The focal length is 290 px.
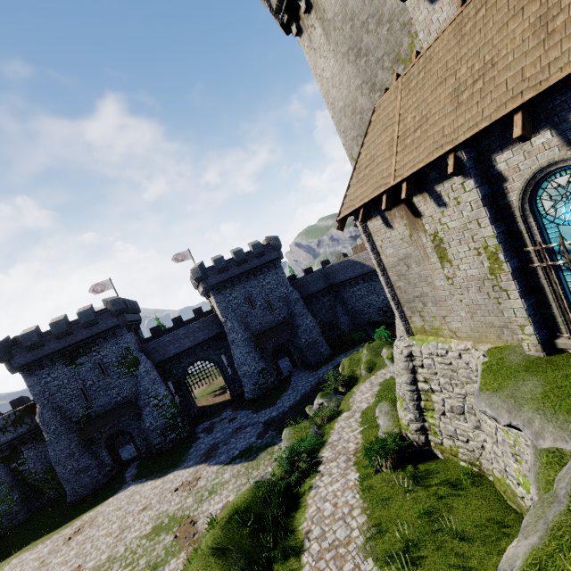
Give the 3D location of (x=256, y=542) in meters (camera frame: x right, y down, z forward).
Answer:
(-1.05, 9.35, 10.37)

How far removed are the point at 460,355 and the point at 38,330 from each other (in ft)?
119

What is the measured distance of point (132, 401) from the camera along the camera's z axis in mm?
30906

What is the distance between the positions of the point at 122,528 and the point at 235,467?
8552 millimetres

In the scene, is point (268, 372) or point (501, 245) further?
point (268, 372)

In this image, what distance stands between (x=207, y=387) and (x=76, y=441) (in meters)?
25.4

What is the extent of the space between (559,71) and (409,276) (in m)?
6.54

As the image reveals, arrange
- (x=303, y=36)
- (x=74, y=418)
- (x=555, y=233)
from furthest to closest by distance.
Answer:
(x=74, y=418), (x=303, y=36), (x=555, y=233)

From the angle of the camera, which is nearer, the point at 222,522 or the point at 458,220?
the point at 458,220

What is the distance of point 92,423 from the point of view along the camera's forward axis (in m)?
29.2

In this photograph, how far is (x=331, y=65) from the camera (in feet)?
44.9

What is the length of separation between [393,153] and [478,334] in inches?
249

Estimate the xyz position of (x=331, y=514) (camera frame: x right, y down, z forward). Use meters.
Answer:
(1.69, 8.41, 10.49)

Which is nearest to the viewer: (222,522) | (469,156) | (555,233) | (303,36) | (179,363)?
(555,233)

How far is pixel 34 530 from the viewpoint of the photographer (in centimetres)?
2541

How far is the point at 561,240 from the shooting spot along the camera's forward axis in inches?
233

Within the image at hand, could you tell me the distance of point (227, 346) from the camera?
37.8 m

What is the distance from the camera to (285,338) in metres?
37.0

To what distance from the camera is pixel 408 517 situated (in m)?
9.20

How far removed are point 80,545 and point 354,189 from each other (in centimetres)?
2935

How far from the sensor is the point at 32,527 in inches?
1019

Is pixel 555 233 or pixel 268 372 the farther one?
pixel 268 372

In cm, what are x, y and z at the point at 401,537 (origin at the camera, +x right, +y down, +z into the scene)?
(350, 758, 859)
